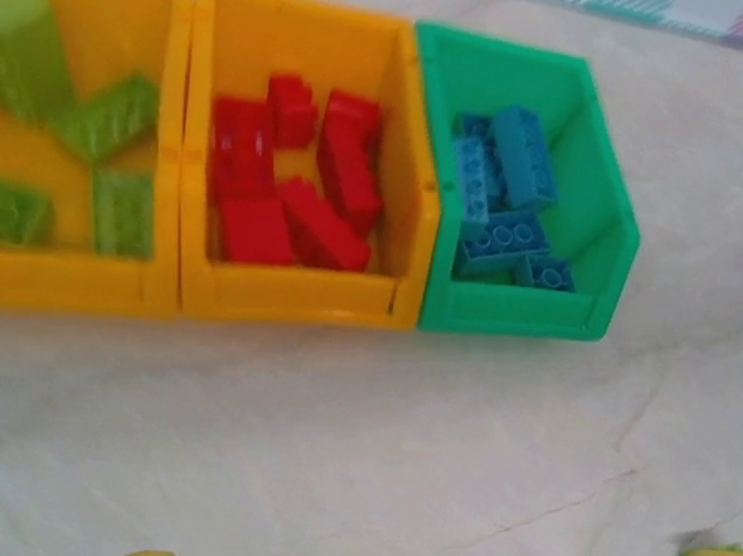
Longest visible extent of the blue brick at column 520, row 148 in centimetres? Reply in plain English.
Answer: The longest side of the blue brick at column 520, row 148 is approximately 6.8 cm.
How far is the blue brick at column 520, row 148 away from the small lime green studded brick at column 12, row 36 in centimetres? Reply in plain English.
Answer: The straight-line distance between the blue brick at column 520, row 148 and the small lime green studded brick at column 12, row 36 is 27.3 cm.
